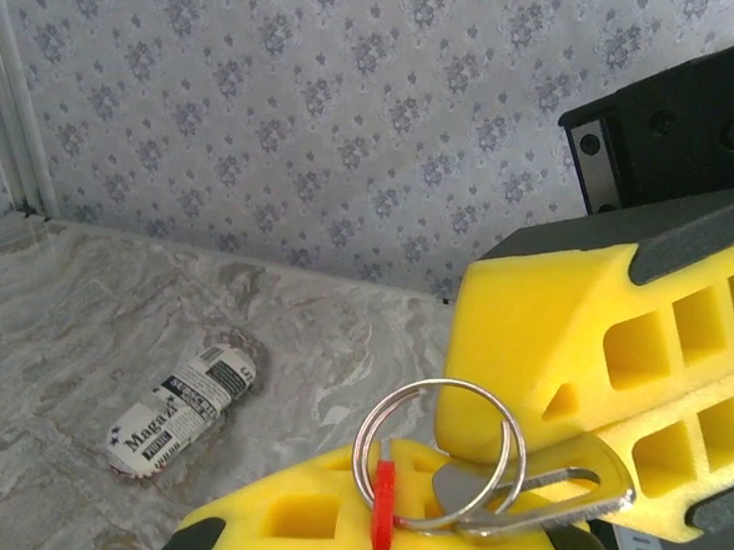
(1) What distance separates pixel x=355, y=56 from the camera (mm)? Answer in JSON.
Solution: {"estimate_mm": 605}
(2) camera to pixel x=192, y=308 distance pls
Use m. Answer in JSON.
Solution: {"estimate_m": 0.612}
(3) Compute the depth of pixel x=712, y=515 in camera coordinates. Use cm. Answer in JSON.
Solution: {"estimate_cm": 7.6}
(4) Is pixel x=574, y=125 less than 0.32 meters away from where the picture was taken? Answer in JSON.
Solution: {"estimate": true}
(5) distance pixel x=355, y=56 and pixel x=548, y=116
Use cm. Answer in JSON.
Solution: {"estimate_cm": 25.4}
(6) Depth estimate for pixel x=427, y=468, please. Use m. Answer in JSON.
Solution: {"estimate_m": 0.078}
